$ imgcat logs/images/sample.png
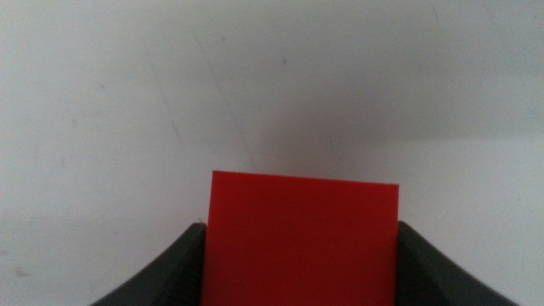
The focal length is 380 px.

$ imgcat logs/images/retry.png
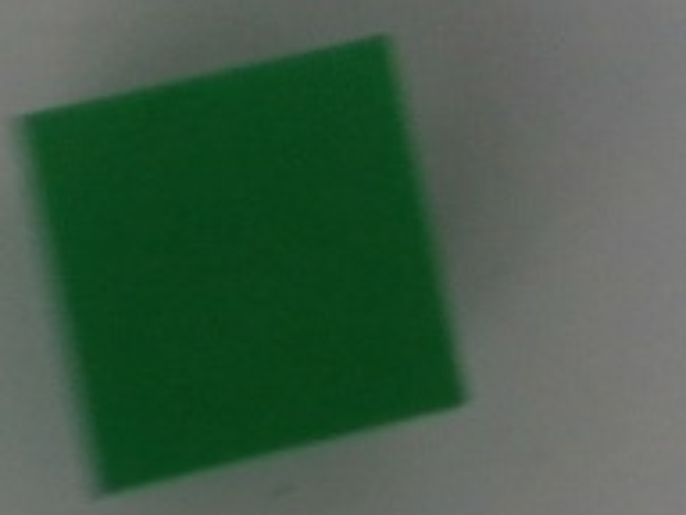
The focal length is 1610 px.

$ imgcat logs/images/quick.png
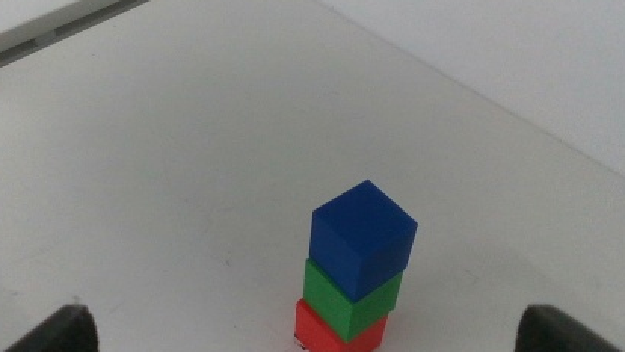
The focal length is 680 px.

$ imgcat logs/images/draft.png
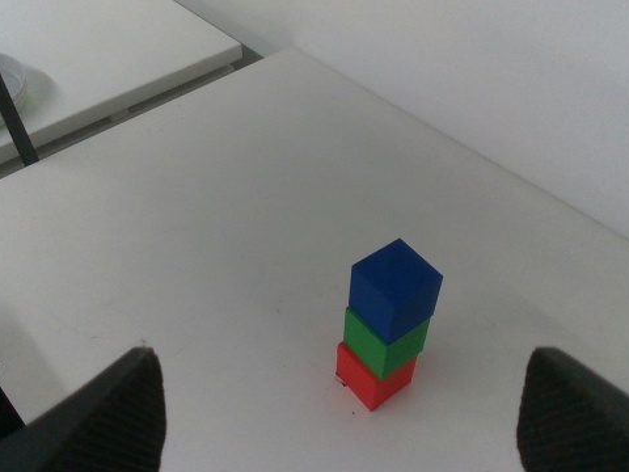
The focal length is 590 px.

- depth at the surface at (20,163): 0.792 m
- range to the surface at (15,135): 0.708 m
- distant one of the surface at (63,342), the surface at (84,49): the surface at (84,49)
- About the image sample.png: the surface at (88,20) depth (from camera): 0.175 m
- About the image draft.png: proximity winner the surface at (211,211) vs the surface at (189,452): the surface at (189,452)
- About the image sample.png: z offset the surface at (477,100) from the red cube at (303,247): 0.069 m
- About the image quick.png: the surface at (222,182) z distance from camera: 0.659 m
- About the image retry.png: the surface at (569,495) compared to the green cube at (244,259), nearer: the green cube at (244,259)
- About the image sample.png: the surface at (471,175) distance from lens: 0.174 m
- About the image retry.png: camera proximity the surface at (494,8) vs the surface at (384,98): the surface at (384,98)
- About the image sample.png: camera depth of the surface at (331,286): 0.106 m
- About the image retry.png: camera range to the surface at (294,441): 0.206 m
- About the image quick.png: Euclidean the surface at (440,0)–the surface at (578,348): 0.686 m
